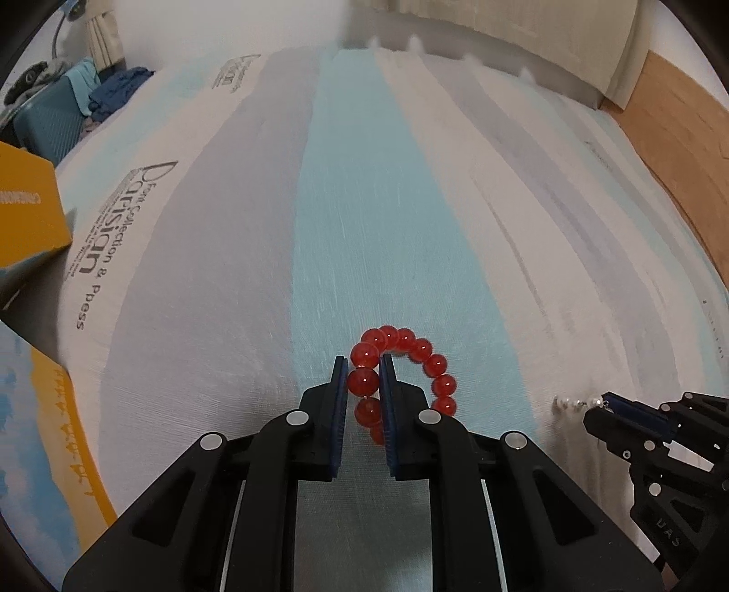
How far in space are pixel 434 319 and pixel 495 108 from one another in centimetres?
60.6

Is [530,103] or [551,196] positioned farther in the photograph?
[530,103]

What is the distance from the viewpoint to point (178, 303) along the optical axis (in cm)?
17.2

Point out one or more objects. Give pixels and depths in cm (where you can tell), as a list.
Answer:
- pearls (577, 403): 15.3 cm
- striped bedsheet (374, 219): 23.5 cm
- red bead bracelet (413, 351)
- blue-and-yellow box (41, 428)

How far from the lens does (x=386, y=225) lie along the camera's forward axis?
0.232 metres

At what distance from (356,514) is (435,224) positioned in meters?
0.230

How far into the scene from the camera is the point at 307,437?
0.073 meters

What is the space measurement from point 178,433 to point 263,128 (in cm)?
38.5

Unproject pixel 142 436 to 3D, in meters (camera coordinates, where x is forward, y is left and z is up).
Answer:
(0.118, 0.138, -0.086)

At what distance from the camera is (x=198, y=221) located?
22.0 centimetres

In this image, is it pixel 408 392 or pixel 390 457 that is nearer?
pixel 390 457

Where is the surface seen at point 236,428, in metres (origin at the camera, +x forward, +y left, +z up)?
(0.134, 0.071, -0.073)

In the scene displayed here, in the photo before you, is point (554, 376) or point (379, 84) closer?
point (554, 376)

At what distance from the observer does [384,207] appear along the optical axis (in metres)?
0.246

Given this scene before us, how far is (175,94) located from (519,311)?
83.2 centimetres

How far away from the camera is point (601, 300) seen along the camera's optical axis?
211 millimetres

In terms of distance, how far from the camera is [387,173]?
0.279 metres

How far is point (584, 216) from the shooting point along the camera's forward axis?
0.976ft
